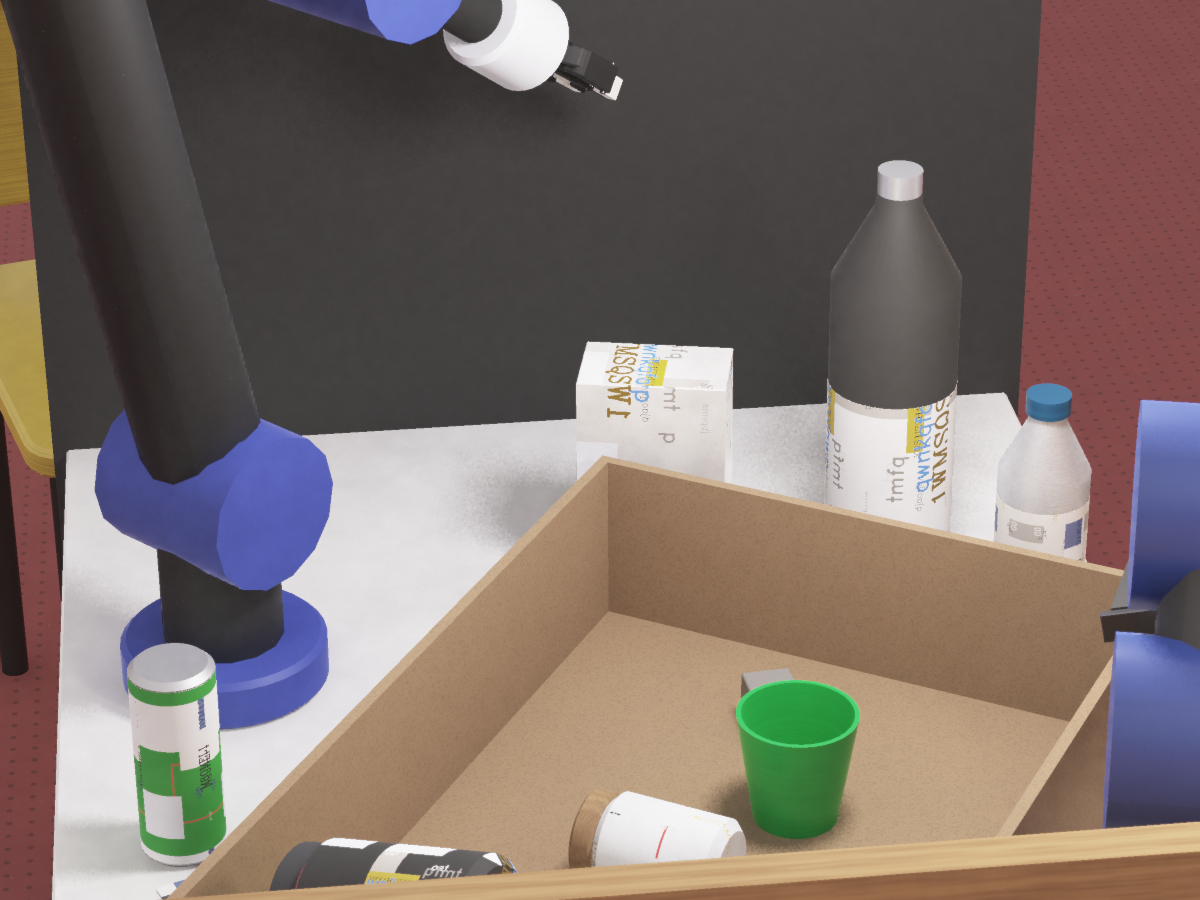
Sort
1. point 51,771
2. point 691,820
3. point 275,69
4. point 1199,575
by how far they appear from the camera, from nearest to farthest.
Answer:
point 1199,575 → point 691,820 → point 275,69 → point 51,771

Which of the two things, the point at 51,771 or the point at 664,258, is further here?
the point at 51,771

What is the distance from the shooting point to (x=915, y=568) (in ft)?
7.417

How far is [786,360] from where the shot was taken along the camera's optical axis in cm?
264.1

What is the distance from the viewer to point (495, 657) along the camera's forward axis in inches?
87.57

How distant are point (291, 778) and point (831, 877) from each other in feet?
2.272

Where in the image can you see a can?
(177, 753)

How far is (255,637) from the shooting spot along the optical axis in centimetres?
226.9

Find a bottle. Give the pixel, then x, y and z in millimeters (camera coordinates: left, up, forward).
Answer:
[894, 361], at (-196, 59, 2304)

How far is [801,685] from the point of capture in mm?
2165

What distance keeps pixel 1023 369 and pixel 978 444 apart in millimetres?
1658

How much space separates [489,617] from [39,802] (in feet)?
4.399

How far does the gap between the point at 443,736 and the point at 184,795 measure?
17.4 centimetres

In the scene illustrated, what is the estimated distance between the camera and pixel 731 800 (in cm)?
218.4

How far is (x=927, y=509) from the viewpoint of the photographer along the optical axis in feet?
7.763

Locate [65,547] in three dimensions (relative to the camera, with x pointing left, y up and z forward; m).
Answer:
(0.382, -0.070, 2.476)

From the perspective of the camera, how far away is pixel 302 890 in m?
1.356

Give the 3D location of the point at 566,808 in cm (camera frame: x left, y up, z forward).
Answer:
(2.1, -22.6, 217.7)

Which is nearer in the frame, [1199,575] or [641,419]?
[1199,575]
